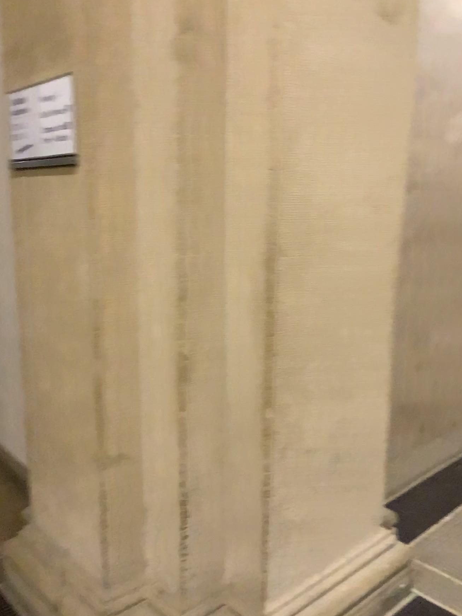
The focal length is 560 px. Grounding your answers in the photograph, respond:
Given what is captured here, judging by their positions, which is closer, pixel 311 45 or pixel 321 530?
pixel 311 45

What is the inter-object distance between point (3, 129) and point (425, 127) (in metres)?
1.99

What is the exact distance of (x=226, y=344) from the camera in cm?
168

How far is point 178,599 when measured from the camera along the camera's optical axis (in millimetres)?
1754

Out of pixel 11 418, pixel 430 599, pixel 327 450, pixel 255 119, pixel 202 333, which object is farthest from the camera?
pixel 11 418

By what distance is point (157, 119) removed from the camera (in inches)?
60.0

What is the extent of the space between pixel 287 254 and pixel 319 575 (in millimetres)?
1119

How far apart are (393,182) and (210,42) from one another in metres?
0.78

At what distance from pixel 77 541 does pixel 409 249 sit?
195 cm

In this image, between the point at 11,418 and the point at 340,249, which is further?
the point at 11,418

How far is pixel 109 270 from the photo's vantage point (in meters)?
1.63

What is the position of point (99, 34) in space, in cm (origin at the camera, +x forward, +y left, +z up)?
(151, 35, 73)

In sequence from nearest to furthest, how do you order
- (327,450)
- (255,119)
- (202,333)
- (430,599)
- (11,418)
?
(255,119) < (202,333) < (327,450) < (430,599) < (11,418)

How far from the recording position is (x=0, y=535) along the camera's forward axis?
2527 millimetres

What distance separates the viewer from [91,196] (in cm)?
156

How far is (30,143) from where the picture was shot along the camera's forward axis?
1747 millimetres

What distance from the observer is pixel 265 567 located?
173 centimetres

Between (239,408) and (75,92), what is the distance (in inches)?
39.2

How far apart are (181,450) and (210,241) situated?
62 centimetres

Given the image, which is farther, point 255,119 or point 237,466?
point 237,466

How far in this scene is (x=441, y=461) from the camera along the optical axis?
3218 millimetres

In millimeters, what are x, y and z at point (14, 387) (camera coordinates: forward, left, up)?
(2870, 1106, -404)

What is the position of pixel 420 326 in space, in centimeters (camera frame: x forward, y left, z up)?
(288, -96, -9)
